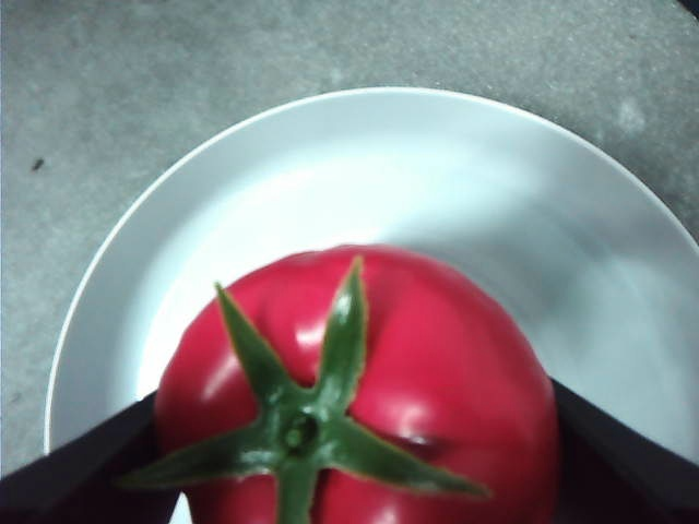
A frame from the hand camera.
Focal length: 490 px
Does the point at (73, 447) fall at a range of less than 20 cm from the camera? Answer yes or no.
Yes.
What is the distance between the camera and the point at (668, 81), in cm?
Around 14 cm.
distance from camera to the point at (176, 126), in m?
Around 0.16 m.
